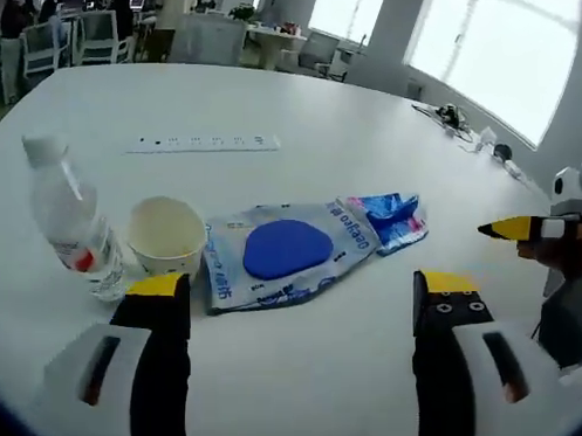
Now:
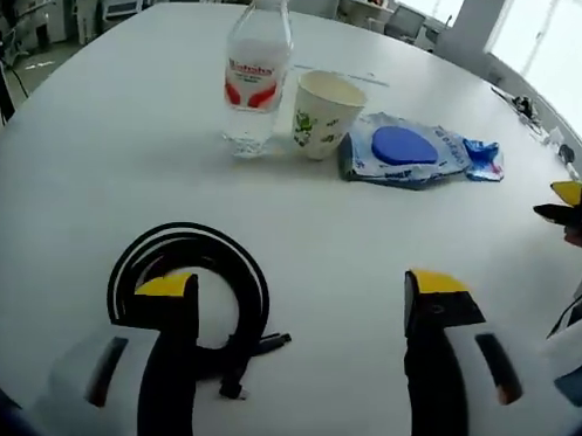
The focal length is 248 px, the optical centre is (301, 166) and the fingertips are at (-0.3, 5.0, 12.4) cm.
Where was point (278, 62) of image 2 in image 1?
[79, 235]
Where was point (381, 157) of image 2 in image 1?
[254, 274]
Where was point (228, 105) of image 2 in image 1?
[67, 268]
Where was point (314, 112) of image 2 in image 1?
[146, 263]
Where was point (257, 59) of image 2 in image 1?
[60, 235]
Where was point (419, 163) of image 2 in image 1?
[306, 268]
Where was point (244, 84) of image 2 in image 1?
[64, 255]
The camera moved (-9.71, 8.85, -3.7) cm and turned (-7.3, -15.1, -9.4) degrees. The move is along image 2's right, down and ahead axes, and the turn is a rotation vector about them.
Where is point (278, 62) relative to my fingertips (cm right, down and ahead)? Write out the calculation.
In image 1: (79, 235)
Lens distortion: too large to triangulate
Estimated depth ≈ 18.2 cm
Right of the camera ≈ -1.9 cm
Down from the camera ≈ -8.2 cm
From the fingertips = (right, down, depth) − fingertips = (-1.9, -8.2, 18.2) − (-0.3, 5.0, 12.4) = (-1.6, -13.2, 5.8) cm
Between the fingers? no
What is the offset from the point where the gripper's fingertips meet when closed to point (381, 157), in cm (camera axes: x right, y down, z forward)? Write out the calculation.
In image 1: (254, 274)
Lens distortion: too large to triangulate
Estimated depth ≈ 29.3 cm
Right of the camera ≈ 9.7 cm
Down from the camera ≈ -1.2 cm
From the fingertips = (right, down, depth) − fingertips = (9.7, -1.2, 29.3) − (-0.3, 5.0, 12.4) = (10.0, -6.2, 16.9) cm
Between the fingers? no
